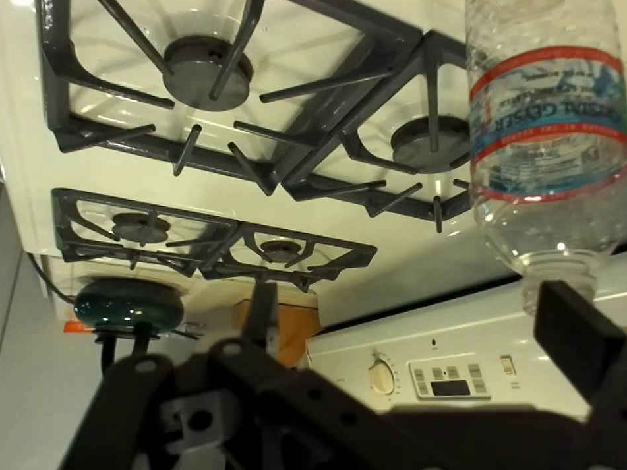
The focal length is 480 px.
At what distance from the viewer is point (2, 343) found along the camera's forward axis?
133.0 cm

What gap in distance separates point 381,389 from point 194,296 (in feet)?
1.581

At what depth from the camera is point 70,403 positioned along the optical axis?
1320mm

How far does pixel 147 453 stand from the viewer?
0.279 ft

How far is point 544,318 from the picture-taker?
0.154 meters

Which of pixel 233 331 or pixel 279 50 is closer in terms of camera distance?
pixel 279 50

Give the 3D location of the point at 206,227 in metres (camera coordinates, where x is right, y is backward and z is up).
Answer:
(-0.149, -0.680, 0.010)

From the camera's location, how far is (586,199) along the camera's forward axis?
178mm

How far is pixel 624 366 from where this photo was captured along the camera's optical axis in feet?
0.321

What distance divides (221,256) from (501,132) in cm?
61.9

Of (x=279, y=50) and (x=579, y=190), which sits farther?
(x=279, y=50)

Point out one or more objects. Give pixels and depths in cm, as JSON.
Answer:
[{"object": "gas stove", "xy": [290, 215], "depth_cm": 63.0}]

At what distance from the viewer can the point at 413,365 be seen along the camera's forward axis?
66.2 centimetres

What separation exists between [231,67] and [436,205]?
0.329 m

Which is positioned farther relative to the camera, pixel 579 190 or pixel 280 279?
pixel 280 279

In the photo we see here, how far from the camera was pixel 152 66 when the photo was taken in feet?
1.247

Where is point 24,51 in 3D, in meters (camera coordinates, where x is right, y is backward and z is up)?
(-0.202, -0.343, 0.129)

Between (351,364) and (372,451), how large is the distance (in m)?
0.750
